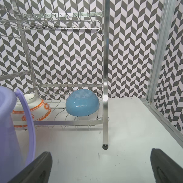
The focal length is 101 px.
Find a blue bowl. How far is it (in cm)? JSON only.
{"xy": [82, 103], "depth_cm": 30.1}
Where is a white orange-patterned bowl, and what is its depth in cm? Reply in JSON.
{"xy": [33, 109], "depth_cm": 26.5}
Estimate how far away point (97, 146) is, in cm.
27.4
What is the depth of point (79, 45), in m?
0.46
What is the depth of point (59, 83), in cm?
51.9
